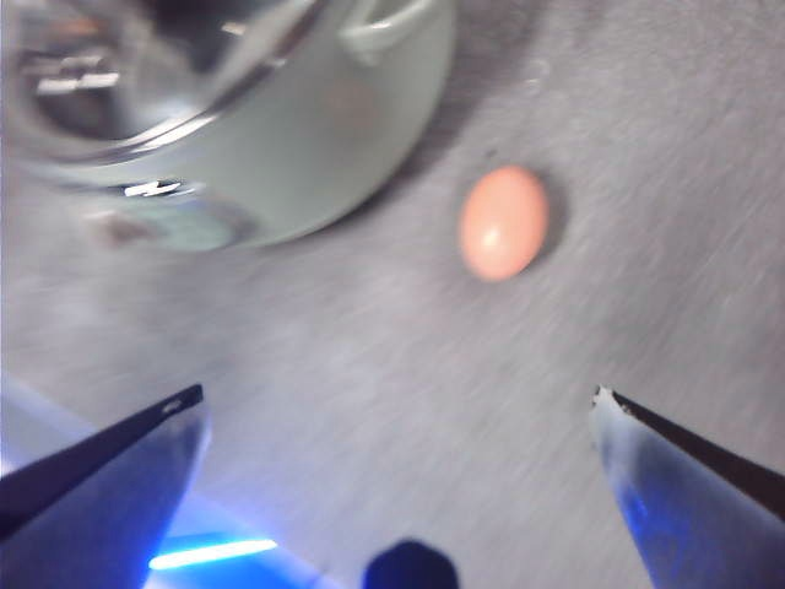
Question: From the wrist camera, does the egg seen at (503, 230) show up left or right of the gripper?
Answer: It's right for the egg seen at (503, 230).

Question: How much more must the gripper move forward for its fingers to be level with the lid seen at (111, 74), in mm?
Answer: 266 mm along the approach axis.

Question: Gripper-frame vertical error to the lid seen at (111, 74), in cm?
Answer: Go 7.4 cm up.

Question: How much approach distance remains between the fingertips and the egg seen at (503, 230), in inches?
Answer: Something like 6.0 in.

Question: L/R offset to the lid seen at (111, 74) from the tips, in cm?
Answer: It's 18.5 cm left.

